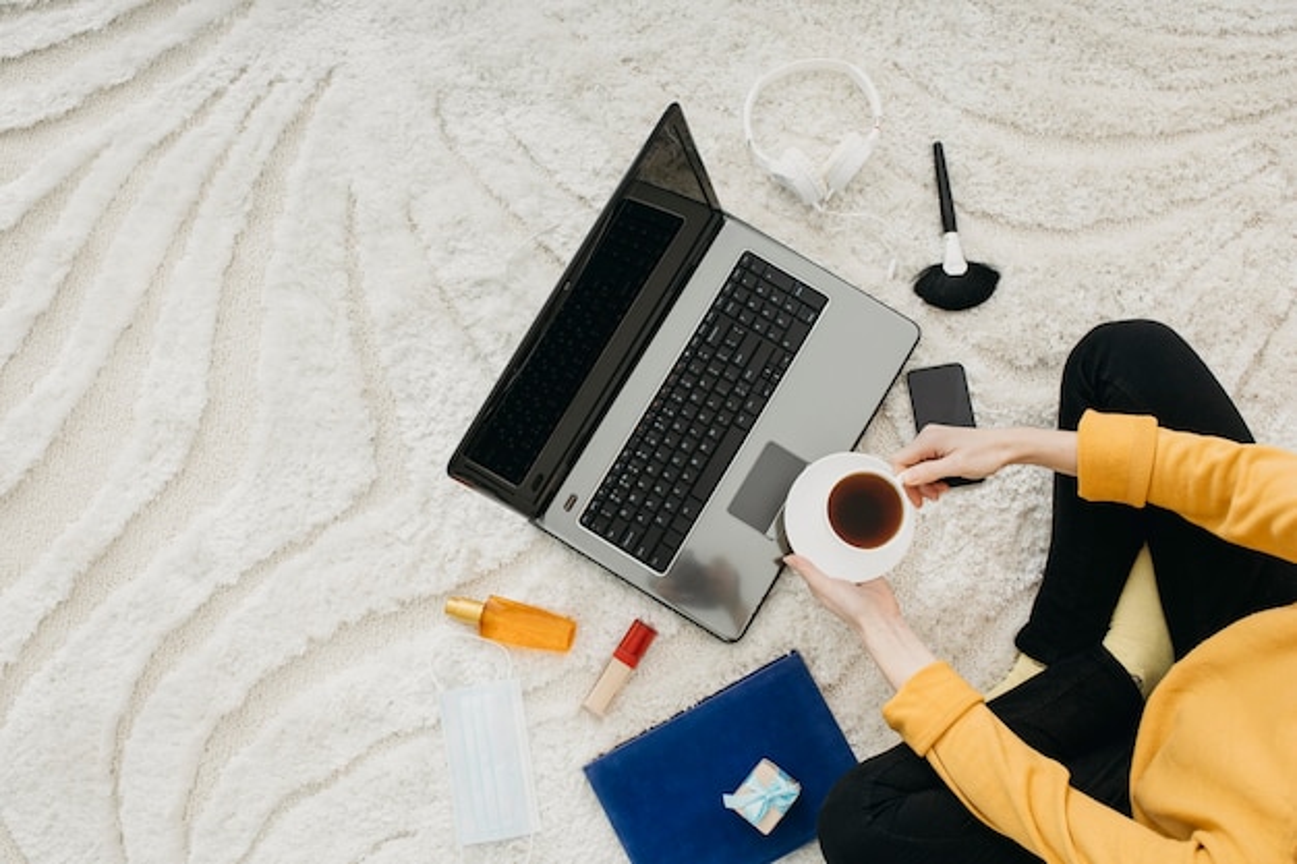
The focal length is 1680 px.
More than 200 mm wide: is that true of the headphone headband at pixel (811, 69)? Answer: no
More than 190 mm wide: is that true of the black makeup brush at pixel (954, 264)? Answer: no
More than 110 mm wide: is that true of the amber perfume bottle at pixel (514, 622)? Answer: no
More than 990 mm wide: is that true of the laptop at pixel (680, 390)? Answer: no
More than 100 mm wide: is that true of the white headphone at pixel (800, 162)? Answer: yes
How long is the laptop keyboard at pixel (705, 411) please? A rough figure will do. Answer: 34 cm
